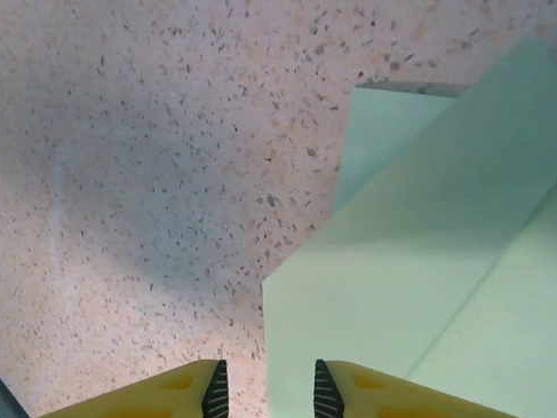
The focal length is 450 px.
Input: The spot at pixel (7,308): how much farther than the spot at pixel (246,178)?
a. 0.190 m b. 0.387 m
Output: a
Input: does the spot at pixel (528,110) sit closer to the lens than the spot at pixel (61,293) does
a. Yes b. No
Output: a
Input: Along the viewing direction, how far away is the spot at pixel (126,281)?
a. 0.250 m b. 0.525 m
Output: a
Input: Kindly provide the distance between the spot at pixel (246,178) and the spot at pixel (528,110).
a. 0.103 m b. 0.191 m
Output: a
